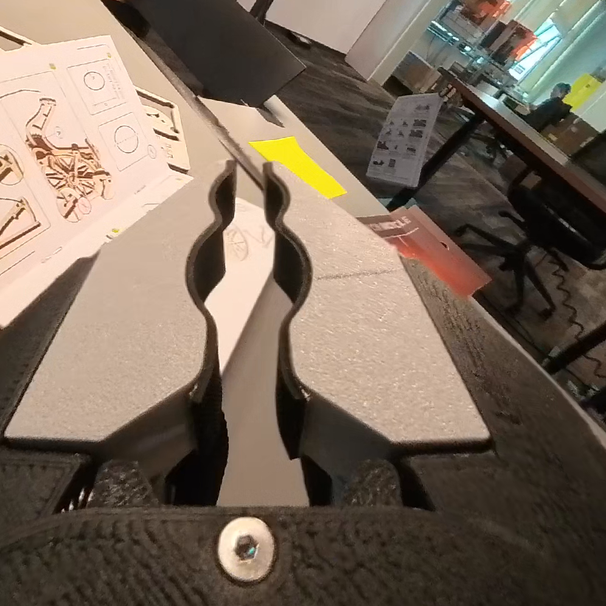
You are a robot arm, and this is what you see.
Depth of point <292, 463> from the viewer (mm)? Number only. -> 218
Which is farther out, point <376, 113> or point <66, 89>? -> point <376, 113>
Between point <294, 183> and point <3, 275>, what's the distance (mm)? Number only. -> 128
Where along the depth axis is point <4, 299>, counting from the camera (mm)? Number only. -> 174
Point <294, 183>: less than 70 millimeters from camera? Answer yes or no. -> No
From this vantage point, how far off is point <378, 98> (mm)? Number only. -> 4746
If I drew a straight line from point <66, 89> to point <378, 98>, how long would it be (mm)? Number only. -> 5033
